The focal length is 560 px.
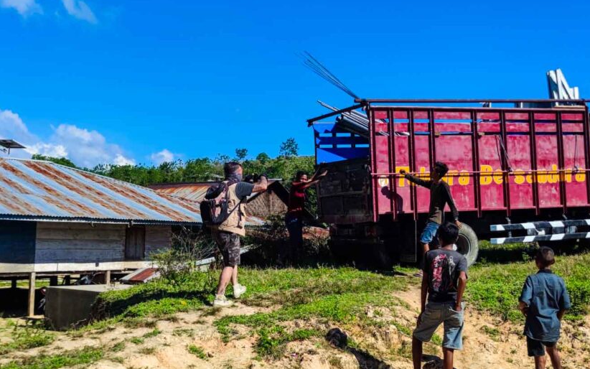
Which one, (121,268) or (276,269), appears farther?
(121,268)

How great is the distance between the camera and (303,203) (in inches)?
462

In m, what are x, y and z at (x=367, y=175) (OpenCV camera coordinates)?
(1.35, -0.17, 10.47)

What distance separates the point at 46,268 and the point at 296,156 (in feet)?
152

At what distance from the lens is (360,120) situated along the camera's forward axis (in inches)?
449

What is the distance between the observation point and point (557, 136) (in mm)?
11648

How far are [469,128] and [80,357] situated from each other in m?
8.30

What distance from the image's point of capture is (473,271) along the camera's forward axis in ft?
33.5

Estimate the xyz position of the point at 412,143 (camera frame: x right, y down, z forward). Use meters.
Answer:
(2.21, -0.76, 10.54)

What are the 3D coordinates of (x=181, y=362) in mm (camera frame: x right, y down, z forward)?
(-1178, 1852, 5724)

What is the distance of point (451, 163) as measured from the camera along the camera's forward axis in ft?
35.4

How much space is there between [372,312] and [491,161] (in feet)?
17.2

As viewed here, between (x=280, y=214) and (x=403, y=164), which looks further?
(x=280, y=214)

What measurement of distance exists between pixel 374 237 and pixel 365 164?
1.39 m

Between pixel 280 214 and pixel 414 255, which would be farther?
pixel 280 214

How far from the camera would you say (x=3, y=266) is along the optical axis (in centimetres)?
1428

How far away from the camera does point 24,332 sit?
10.8m

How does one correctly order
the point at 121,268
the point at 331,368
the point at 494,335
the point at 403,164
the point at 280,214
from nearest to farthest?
the point at 331,368, the point at 494,335, the point at 403,164, the point at 280,214, the point at 121,268

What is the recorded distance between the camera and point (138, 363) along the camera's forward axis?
5460 mm

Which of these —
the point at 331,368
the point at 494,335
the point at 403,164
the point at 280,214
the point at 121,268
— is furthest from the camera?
the point at 121,268

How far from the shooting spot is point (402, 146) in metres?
10.5

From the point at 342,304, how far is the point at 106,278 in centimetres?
1076

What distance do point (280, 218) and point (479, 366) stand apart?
7371 millimetres
